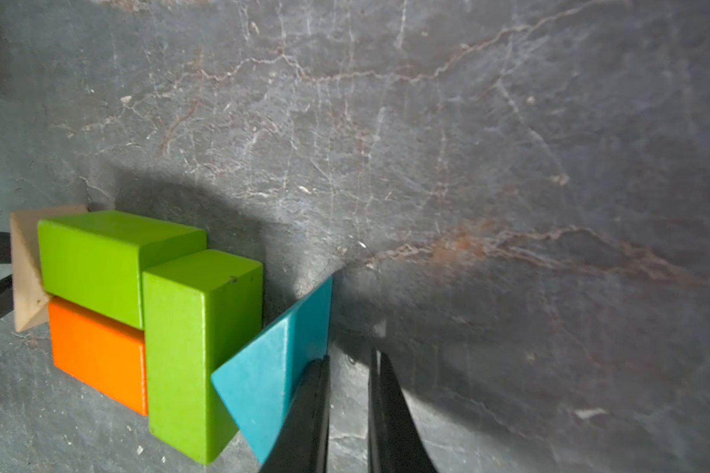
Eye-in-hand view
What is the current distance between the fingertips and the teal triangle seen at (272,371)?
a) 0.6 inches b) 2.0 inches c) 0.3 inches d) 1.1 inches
d)
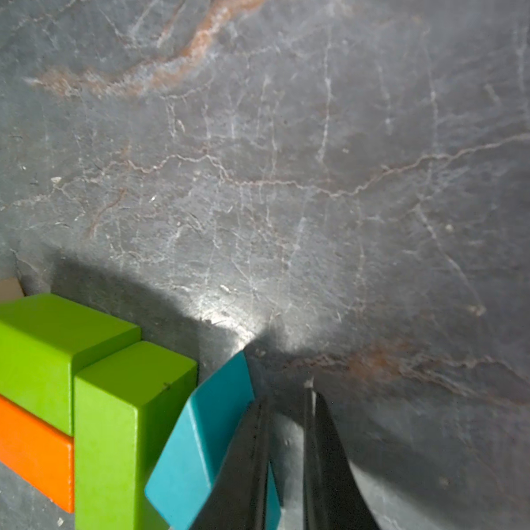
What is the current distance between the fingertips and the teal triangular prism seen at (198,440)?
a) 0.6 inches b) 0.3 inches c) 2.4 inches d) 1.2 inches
d)
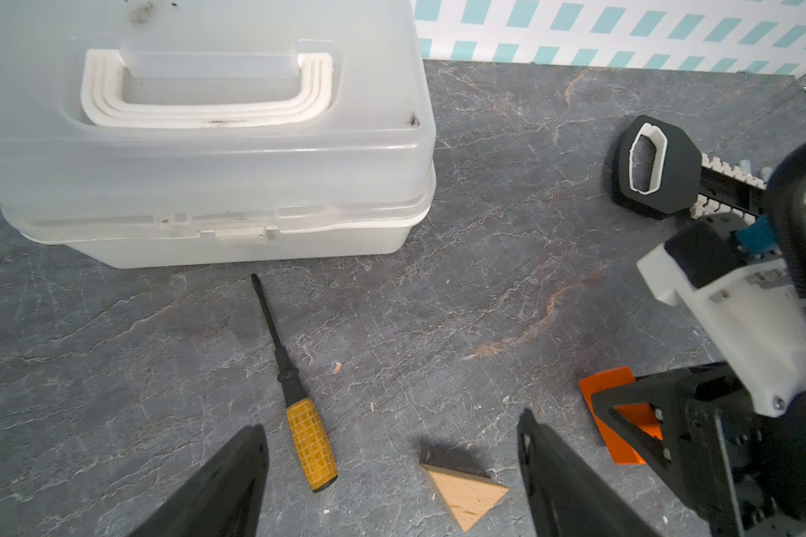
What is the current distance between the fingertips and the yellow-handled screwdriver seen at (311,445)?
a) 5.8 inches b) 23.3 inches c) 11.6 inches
a)
